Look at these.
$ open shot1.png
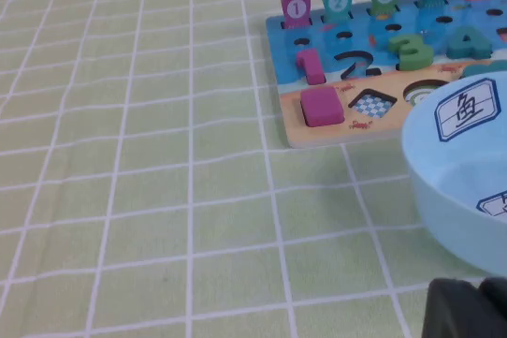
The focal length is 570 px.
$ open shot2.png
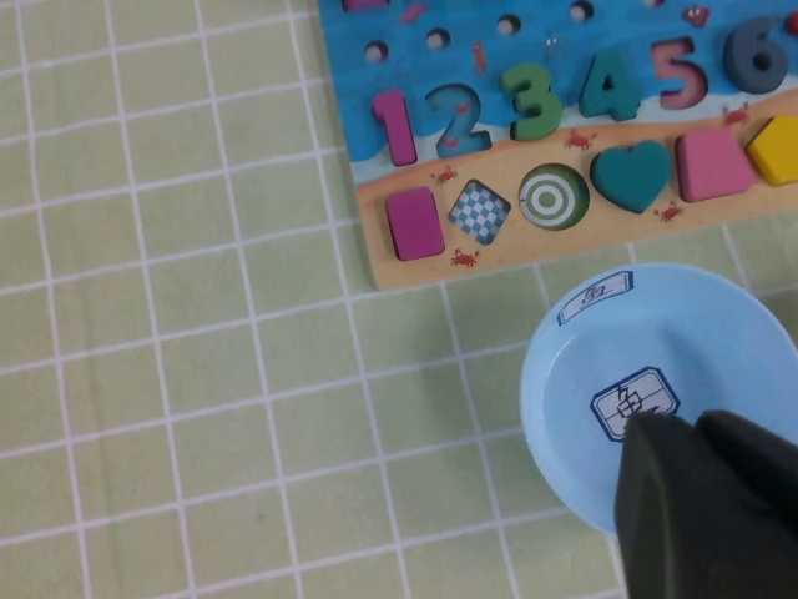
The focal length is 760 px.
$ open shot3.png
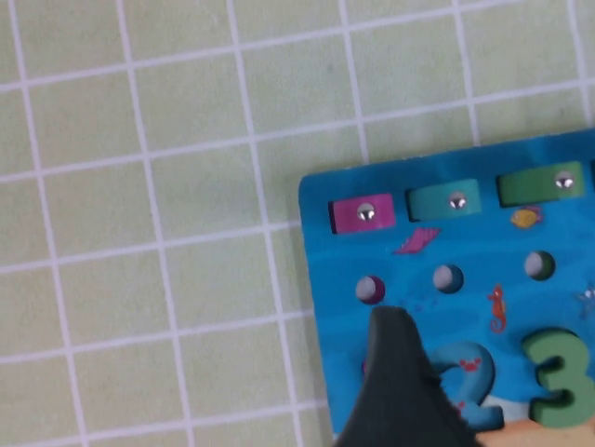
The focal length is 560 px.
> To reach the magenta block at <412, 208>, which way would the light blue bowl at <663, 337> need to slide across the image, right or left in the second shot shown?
left
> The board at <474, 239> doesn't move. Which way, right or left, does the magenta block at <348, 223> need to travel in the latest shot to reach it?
right
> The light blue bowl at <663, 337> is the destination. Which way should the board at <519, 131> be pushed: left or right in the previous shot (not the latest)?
right
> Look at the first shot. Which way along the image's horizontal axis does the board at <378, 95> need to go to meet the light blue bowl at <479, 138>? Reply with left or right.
right
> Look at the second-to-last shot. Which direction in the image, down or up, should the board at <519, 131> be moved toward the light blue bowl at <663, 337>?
down
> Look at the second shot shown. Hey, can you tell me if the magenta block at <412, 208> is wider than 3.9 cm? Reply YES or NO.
NO
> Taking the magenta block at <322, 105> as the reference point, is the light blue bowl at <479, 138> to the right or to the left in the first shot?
right
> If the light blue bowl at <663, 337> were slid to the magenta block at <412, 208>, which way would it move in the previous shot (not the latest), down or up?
up
